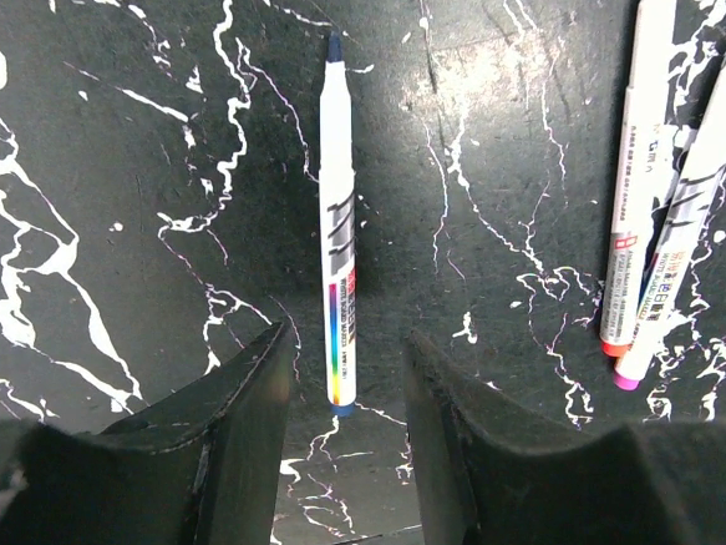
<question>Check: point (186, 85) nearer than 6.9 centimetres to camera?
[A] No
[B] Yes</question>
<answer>[A]</answer>
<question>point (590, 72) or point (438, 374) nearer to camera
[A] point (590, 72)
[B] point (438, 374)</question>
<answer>[B]</answer>
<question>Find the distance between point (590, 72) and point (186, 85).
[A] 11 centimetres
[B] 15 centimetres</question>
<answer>[A]</answer>
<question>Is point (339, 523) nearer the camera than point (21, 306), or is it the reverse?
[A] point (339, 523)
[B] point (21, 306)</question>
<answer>[B]</answer>
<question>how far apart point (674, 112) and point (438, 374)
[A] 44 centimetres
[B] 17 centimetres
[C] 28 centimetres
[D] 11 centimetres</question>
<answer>[D]</answer>
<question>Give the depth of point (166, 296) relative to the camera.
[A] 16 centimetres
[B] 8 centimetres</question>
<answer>[A]</answer>
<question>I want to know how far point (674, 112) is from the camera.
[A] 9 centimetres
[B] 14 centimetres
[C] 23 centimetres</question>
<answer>[B]</answer>
